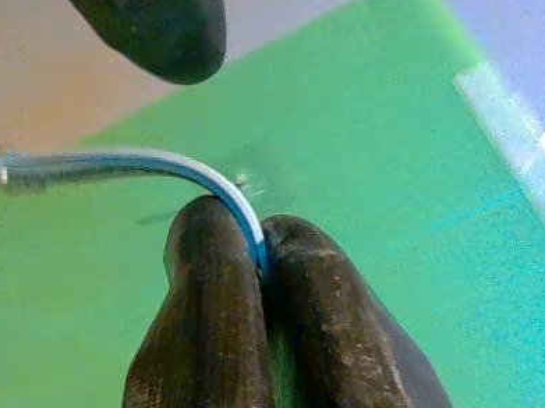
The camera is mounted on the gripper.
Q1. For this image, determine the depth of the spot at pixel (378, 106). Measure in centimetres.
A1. 37.4 centimetres.

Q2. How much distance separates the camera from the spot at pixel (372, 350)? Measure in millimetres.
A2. 64 millimetres.

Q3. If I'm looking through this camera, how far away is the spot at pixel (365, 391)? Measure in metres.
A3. 0.060 metres.

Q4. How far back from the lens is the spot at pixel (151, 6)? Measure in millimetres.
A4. 109 millimetres.

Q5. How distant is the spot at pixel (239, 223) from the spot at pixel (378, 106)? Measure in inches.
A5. 11.8 inches.

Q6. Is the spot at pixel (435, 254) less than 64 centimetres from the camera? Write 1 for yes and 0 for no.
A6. 1

